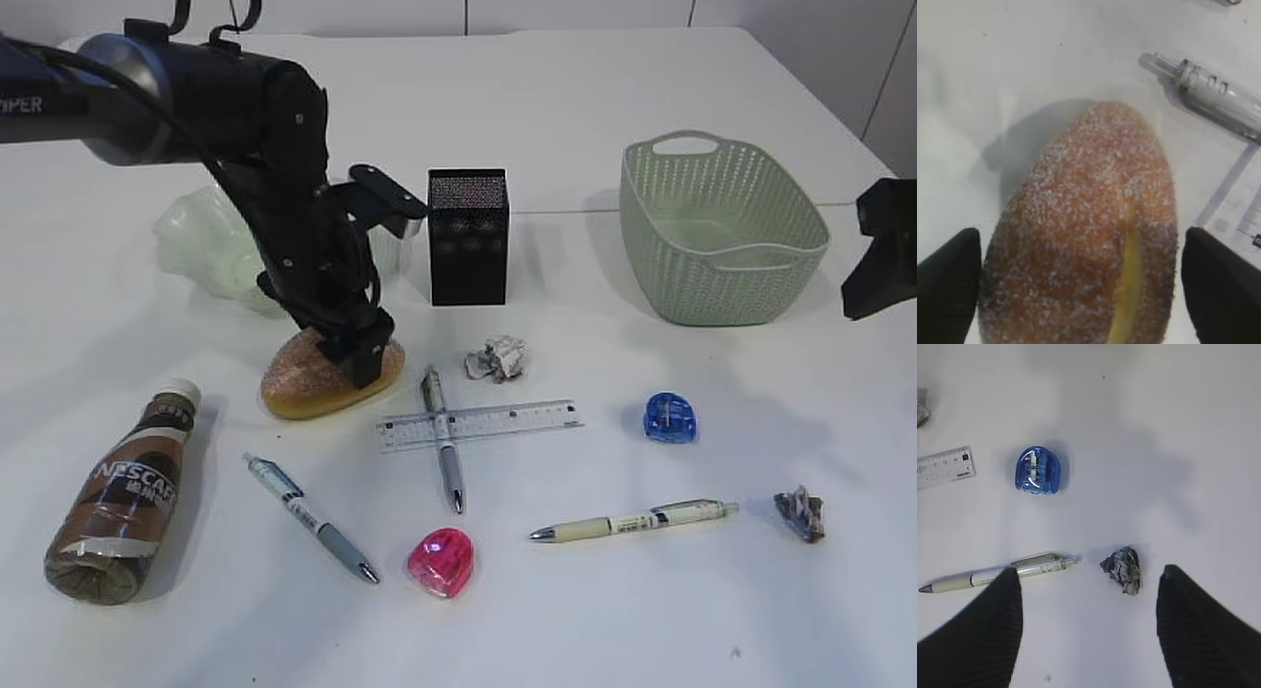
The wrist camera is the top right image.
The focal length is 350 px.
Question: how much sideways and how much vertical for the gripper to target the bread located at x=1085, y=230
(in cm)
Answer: 0.1 centimeters to the right, 2.0 centimeters up.

